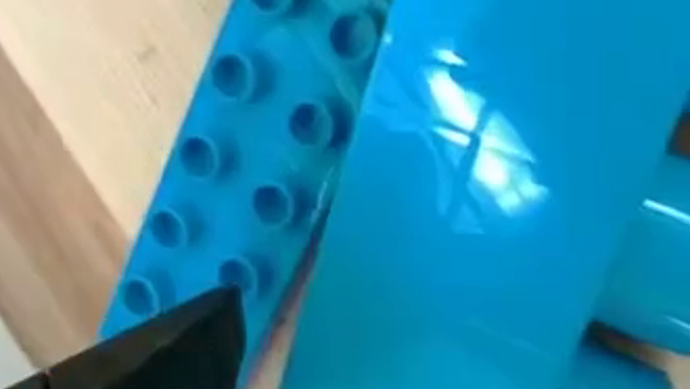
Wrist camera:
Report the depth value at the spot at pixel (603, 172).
approx. 8.0 centimeters
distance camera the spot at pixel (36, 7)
approx. 14.8 centimeters
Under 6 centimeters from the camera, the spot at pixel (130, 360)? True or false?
false
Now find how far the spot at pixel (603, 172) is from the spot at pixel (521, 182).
approx. 1.0 centimeters
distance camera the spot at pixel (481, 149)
approx. 8.5 centimeters
